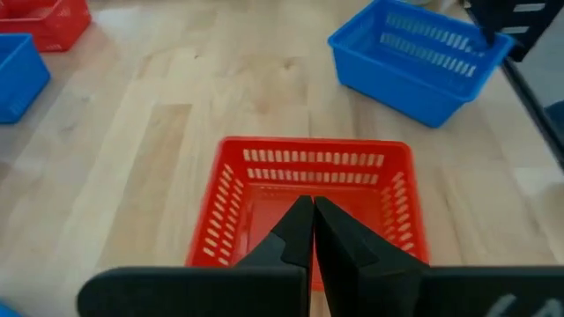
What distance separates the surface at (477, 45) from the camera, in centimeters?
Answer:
30.6 cm, roughly.
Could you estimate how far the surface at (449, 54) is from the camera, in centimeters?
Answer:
32.8 cm from the camera.
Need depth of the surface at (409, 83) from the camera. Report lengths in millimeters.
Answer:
271 mm, roughly.
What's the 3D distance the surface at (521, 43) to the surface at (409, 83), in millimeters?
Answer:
About 497 mm.
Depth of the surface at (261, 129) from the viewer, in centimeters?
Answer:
It's 31.7 cm away.
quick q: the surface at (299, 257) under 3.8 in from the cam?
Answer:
Yes.
